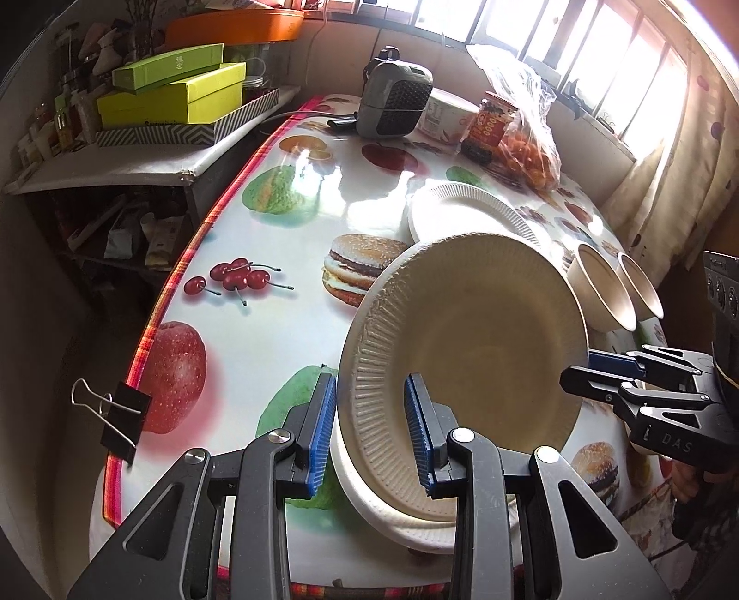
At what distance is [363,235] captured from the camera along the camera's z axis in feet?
0.83

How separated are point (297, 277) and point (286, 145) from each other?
0.23m

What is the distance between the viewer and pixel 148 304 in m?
0.75

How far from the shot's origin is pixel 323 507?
0.13m

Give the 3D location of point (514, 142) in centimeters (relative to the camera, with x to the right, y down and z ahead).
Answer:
(28.4, -32.5, 42.7)

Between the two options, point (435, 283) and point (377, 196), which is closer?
point (435, 283)

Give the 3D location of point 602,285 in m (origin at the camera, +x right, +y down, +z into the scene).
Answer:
(0.320, -0.033, 0.289)

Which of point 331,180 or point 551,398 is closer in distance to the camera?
point 551,398

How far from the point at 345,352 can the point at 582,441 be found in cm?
23.5

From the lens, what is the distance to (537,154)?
414 millimetres

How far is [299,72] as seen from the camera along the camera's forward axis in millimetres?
503

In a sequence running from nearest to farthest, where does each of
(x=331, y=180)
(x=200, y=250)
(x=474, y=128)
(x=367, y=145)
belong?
(x=200, y=250), (x=331, y=180), (x=367, y=145), (x=474, y=128)

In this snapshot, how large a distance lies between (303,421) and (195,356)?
120 mm

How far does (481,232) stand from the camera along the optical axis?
0.15 metres

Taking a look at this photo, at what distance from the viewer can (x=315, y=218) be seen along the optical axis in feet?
0.83

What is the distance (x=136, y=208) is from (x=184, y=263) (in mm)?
531

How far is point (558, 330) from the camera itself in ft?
0.53
